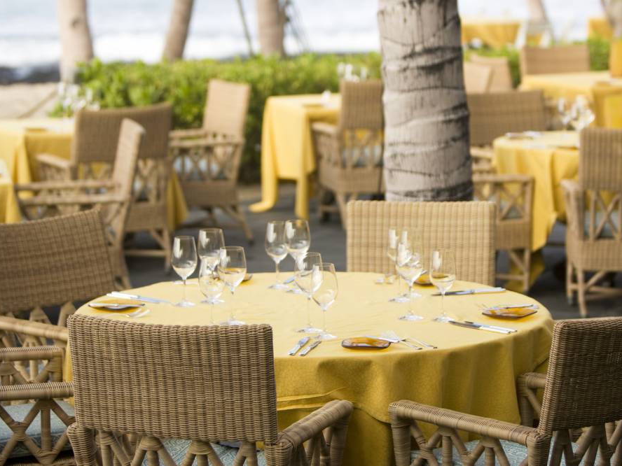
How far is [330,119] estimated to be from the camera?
30.4ft

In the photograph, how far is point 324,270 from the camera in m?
3.39

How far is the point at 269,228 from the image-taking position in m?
3.94

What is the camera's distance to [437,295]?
389 centimetres

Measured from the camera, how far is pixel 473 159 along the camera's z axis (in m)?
8.20

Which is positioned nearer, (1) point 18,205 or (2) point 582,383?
(2) point 582,383

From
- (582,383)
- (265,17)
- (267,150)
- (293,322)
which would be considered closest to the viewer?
(582,383)

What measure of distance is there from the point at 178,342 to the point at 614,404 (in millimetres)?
1041

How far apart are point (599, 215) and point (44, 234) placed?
3.32m

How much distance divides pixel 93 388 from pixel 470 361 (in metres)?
1.02

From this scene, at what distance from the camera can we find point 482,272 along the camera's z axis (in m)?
4.48

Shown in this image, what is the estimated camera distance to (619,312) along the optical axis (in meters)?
6.59

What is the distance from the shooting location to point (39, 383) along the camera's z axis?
11.4 feet

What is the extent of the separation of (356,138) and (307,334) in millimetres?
5451

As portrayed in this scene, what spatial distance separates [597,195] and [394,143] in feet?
5.33

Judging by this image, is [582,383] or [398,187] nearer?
[582,383]

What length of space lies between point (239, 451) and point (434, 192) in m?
2.55

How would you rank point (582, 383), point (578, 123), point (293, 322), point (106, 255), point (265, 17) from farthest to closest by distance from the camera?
1. point (265, 17)
2. point (578, 123)
3. point (106, 255)
4. point (293, 322)
5. point (582, 383)

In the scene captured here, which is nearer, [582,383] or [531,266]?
[582,383]

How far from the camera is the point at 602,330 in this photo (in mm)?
2828

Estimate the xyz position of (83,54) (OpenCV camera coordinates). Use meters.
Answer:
(-2.17, -1.71, 11.91)

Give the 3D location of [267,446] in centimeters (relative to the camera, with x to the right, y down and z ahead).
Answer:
(-10, 48, 280)

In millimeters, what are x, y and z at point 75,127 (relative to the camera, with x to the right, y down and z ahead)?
(-1376, -615, 7270)
